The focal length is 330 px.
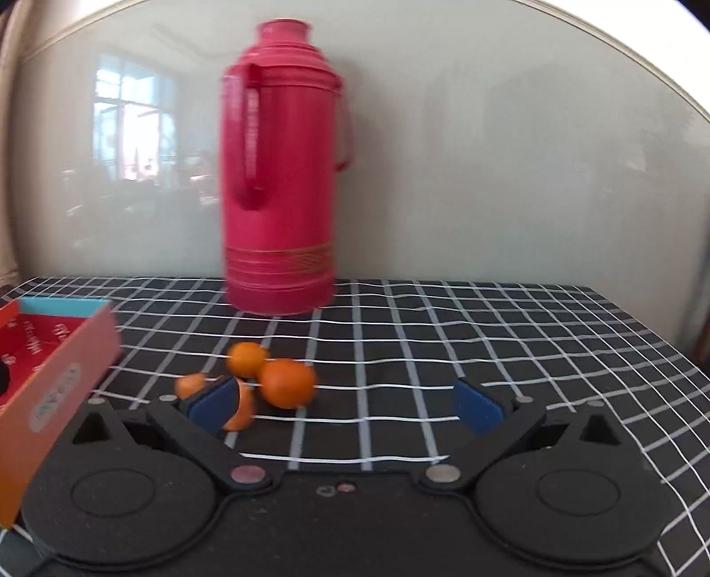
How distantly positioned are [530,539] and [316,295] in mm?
360

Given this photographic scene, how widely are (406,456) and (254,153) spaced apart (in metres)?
0.29

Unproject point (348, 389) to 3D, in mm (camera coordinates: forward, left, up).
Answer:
(258, -2, -70)

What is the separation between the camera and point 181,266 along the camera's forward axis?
495mm

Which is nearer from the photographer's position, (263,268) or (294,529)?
(294,529)

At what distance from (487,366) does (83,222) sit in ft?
2.22

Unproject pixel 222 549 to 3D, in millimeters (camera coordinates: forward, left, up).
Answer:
(37, 19, -37)

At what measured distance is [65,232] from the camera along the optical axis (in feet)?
1.50

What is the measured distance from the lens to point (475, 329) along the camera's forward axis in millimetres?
354

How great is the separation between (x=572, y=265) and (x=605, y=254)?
96 mm

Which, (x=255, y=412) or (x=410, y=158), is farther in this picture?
(x=410, y=158)

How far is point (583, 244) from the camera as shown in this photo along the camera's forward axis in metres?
0.49

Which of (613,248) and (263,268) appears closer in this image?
(263,268)

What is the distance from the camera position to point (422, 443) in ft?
0.67

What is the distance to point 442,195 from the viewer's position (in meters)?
0.46

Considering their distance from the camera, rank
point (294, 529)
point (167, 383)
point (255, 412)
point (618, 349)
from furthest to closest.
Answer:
1. point (618, 349)
2. point (167, 383)
3. point (255, 412)
4. point (294, 529)

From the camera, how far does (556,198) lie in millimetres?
460

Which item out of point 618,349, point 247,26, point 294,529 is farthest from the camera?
point 247,26

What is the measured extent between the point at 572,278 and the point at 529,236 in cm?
13.7

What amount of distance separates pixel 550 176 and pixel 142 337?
62.8 cm

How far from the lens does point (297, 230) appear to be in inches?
13.70

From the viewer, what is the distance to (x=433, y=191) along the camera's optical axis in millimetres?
460

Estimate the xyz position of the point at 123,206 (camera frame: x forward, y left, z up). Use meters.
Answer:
(0.454, 0.380, 0.161)
